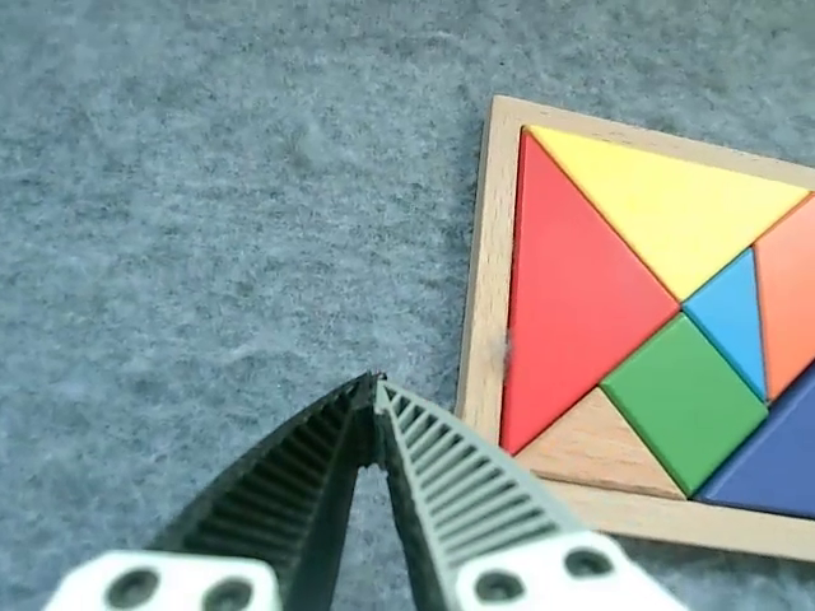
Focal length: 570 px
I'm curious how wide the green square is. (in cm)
3.5 cm.
